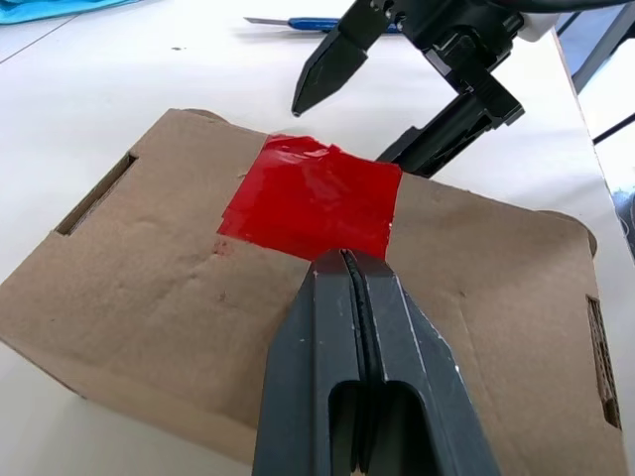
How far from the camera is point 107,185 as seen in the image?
0.400 feet

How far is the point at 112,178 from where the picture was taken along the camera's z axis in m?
0.12

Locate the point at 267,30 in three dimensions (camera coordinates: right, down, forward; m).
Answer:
(-0.044, -0.182, 0.340)

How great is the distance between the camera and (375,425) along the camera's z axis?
0.06 m

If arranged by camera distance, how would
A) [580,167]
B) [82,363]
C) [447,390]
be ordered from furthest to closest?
[580,167]
[82,363]
[447,390]

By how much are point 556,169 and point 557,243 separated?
155 mm

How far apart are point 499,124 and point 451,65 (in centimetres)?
3.2

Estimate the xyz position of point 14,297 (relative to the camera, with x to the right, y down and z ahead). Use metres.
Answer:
(-0.074, 0.014, 0.095)

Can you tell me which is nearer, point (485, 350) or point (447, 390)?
point (447, 390)

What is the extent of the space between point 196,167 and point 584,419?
0.13 m

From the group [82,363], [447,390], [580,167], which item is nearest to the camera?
[447,390]

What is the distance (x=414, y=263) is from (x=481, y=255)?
2.2cm

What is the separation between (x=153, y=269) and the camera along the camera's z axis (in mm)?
101

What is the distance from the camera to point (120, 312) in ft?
0.31

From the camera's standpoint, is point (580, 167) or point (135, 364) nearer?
point (135, 364)

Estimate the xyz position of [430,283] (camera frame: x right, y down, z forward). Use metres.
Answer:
(0.031, 0.012, 0.109)

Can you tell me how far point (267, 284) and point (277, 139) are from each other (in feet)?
0.20

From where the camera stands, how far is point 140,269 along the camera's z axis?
0.332 ft

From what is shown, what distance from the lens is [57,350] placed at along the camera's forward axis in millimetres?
88

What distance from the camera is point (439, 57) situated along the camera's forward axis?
167mm

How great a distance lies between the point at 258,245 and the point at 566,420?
8.6 centimetres

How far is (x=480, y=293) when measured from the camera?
10.8 centimetres
